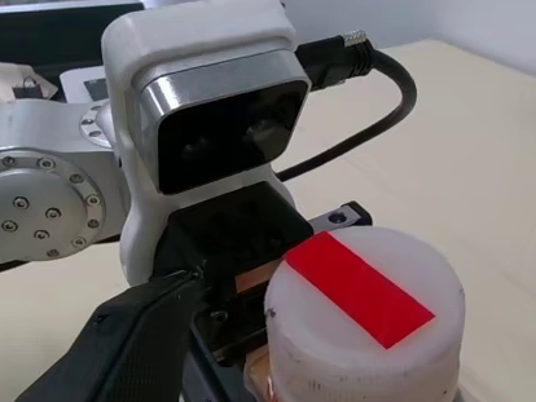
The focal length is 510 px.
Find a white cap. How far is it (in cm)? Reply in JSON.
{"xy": [361, 394], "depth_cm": 8.9}
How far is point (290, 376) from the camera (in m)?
0.096
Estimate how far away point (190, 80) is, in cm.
11.9
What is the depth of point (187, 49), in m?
0.120
